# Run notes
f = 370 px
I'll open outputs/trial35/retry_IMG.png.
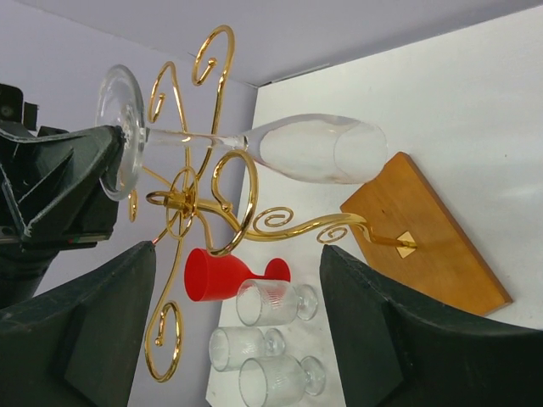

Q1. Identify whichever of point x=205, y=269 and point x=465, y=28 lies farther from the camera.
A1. Point x=205, y=269.

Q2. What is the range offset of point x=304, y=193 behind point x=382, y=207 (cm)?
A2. About 15.2 centimetres.

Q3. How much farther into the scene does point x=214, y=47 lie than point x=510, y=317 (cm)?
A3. About 28.2 centimetres.

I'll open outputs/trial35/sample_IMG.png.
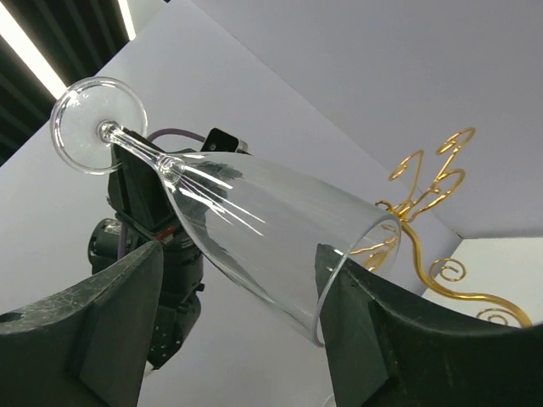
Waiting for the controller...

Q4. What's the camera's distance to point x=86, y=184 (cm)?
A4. About 79.9 centimetres.

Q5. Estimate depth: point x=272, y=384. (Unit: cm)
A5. About 82.2 centimetres.

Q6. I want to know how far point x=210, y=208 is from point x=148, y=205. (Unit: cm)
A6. About 15.9 centimetres.

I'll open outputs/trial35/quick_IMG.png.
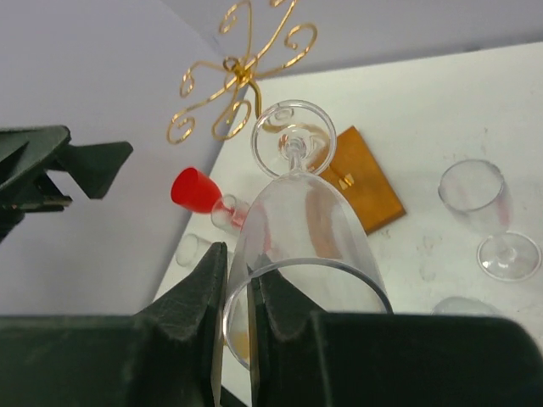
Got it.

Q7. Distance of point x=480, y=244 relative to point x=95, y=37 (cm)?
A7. About 79.1 centimetres.

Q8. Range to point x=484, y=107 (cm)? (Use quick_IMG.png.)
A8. About 59.7 centimetres.

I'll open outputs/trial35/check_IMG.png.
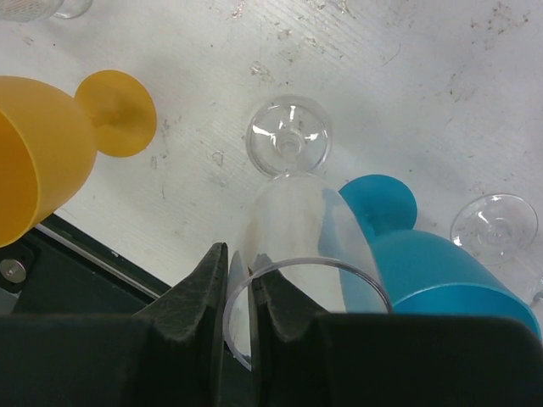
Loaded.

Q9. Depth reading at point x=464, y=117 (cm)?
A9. About 29.8 centimetres.

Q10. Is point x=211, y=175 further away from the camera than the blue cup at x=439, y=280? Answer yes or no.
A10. Yes.

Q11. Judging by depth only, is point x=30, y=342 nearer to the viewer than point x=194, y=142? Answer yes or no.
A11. Yes.

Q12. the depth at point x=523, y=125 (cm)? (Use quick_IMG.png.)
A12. About 55.2 centimetres.

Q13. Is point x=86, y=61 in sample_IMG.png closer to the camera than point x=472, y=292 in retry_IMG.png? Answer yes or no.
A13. No.

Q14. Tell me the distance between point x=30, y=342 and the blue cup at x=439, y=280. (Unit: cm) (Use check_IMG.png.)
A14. About 17.1 centimetres.

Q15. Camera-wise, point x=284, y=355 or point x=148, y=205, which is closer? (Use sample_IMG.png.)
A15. Point x=148, y=205.

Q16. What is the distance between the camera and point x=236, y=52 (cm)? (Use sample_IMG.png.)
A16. About 90.3 centimetres.

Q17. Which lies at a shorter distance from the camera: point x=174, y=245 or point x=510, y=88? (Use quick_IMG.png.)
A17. Point x=510, y=88.

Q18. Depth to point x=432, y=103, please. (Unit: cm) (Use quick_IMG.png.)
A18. About 65.7 centimetres.

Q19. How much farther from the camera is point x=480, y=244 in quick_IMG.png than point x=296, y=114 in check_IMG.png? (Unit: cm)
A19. 21.7 centimetres.

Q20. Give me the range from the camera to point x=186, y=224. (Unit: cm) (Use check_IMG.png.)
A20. About 34.7 centimetres.

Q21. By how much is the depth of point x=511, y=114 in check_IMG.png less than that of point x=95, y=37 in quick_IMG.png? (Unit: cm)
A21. 43.6 centimetres.

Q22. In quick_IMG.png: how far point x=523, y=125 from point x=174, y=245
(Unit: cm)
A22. About 75.7 centimetres.

